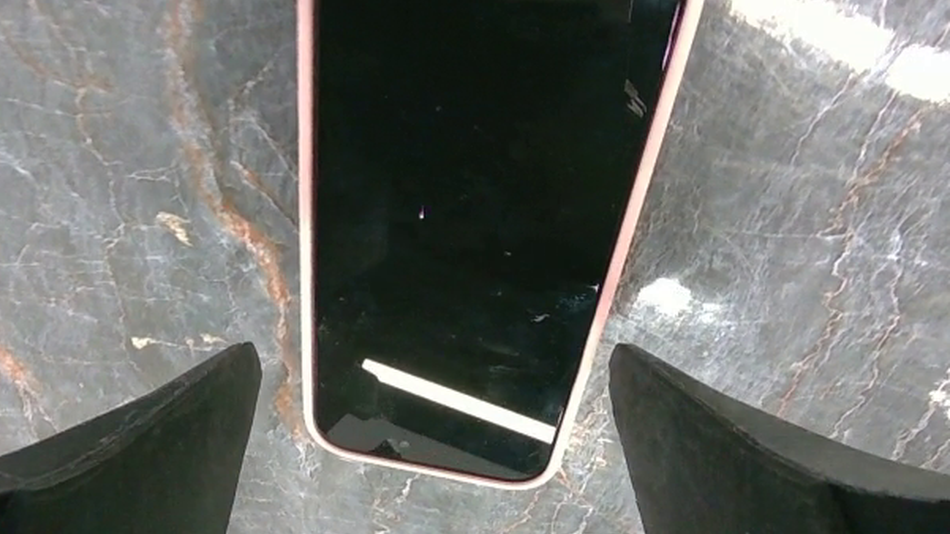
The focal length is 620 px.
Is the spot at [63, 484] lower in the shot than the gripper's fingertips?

Yes.

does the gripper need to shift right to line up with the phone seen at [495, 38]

Yes

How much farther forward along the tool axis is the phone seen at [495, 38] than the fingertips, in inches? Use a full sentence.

The fingertips would draw even with the phone seen at [495, 38] after a forward move of 1.3 inches.

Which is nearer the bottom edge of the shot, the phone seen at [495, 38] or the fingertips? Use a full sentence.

The fingertips are closer to the bottom edge than the phone seen at [495, 38].

